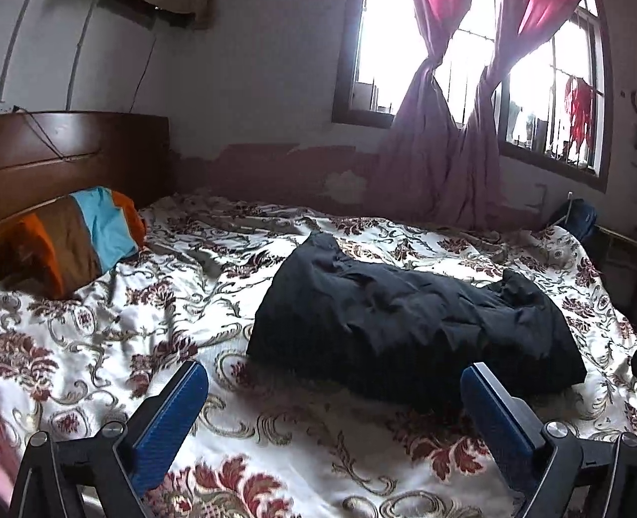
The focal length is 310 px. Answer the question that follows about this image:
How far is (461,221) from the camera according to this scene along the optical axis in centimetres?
143.6

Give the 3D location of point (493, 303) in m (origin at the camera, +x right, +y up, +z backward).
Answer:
(0.298, -0.073, -0.462)

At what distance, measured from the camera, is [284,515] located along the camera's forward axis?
21.4 cm

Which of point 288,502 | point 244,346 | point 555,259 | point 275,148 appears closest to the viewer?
point 288,502

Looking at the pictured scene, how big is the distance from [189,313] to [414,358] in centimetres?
44.4

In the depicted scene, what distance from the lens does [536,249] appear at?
4.060 ft

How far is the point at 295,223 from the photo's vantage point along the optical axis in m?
1.24

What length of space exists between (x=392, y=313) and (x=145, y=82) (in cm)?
157.2

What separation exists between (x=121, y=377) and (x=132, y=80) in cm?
137.4

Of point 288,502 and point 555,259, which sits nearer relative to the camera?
point 288,502

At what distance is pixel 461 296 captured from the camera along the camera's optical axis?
0.45 meters

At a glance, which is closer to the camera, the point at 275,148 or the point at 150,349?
the point at 150,349

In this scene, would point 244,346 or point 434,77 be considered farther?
point 434,77

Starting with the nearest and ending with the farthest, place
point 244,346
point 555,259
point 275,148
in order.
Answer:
point 244,346
point 555,259
point 275,148

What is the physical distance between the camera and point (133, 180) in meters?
1.18

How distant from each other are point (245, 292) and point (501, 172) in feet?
4.86

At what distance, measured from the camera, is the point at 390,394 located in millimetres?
369

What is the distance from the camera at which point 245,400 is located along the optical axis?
13.05 inches

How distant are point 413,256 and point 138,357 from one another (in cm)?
84.4

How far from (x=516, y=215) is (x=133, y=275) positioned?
177.4cm

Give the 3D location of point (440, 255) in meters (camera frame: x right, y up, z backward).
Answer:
(0.470, 0.016, -1.125)

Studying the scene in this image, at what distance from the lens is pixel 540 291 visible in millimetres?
450

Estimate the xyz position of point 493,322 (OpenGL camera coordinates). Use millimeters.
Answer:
(254, -91, -390)
